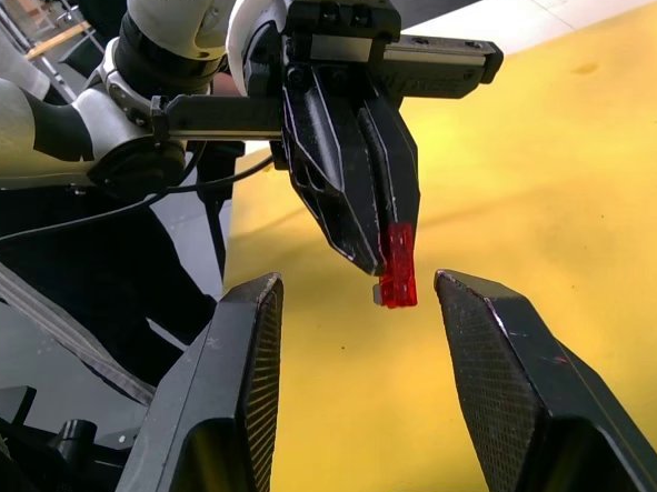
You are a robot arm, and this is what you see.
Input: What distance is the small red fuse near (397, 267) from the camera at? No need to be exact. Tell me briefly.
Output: The estimated depth of the small red fuse near (397, 267) from the camera is 10cm.
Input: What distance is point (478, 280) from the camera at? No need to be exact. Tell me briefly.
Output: The estimated depth of point (478, 280) from the camera is 9cm.
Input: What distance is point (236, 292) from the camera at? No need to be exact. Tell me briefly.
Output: The estimated depth of point (236, 292) from the camera is 8cm.
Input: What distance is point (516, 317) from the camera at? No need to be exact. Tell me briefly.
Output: The estimated depth of point (516, 317) from the camera is 7cm.
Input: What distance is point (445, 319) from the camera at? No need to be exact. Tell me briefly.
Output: The estimated depth of point (445, 319) from the camera is 10cm.
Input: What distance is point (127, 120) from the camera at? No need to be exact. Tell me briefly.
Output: The estimated depth of point (127, 120) from the camera is 27cm.
